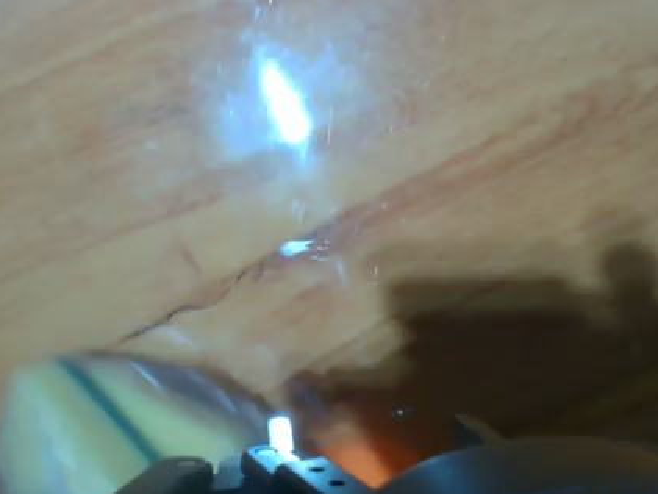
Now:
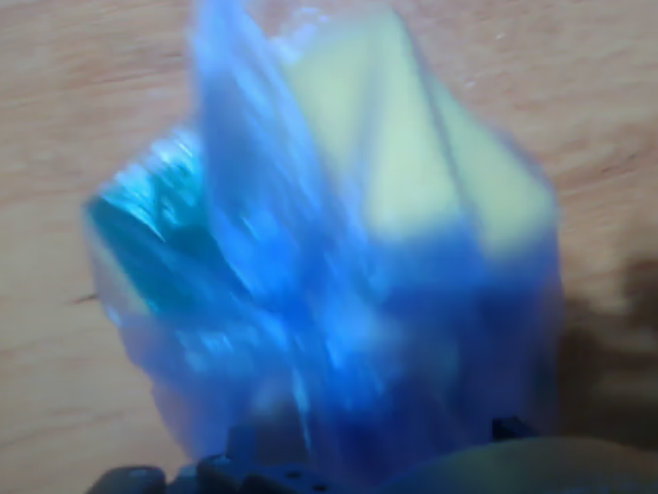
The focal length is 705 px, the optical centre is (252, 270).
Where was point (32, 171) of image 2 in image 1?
[52, 234]
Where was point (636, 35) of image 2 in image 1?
[562, 14]
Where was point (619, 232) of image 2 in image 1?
[582, 188]
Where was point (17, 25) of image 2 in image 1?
[16, 108]
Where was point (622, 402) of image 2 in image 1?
[615, 337]
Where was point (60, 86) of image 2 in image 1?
[63, 155]
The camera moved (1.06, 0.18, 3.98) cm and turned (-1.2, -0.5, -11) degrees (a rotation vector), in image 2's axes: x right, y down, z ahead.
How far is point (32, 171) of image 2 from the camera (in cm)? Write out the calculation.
In image 1: (52, 234)
Lens distortion: small
With the camera's turn undone = (52, 234) rotated by (1.2, 0.5, 11) degrees = (70, 182)
Disparity in x = 70 − 32 = 38 px
Pixels from centre = 70 − 252 = -182 px
Depth = (focal length × move right − pixels from centre × move ahead) ÷ disparity = (705 × 1.06 − (-182) × 3.98) ÷ 38 = (747.3 − (-724.36)) ÷ 38 = 1471.66 ÷ 38 = 38.7 cm
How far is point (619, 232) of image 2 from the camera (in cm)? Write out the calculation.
In image 1: (582, 188)
Lens distortion: small
With the camera's turn undone = (582, 188) rotated by (1.2, 0.5, 11) degrees = (601, 238)
Disparity in x = 601 − 619 = -18 px
Pixels from centre = 601 − 252 = 349 px
Depth = (focal length × move right − pixels from centre × move ahead) ÷ disparity = (705 × 1.06 − 349 × 3.98) ÷ (-18) = (747.3 − 1389.02) ÷ (-18) = -641.72 ÷ (-18) = 35.7 cm
